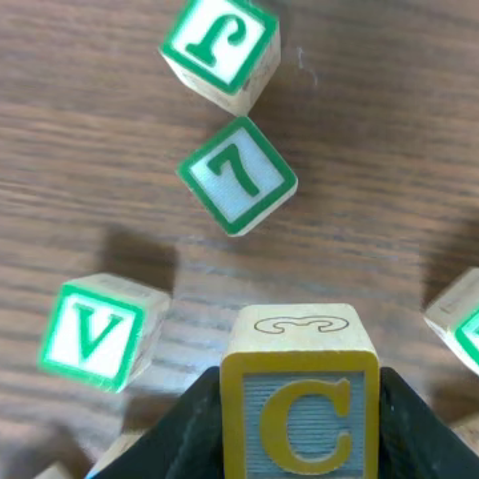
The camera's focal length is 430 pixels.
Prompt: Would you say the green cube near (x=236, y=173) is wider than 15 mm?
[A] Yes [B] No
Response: A

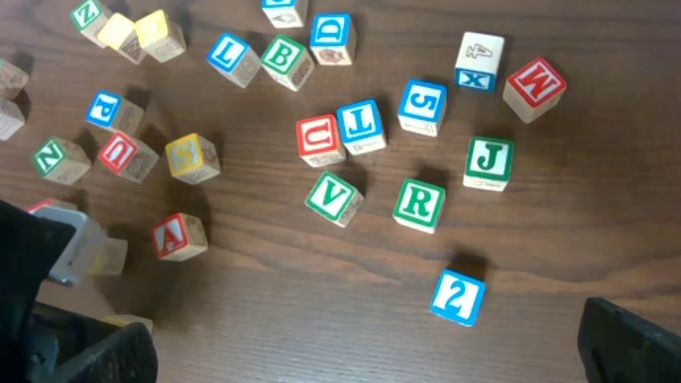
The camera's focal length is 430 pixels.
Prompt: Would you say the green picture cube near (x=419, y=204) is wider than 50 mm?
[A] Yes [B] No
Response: B

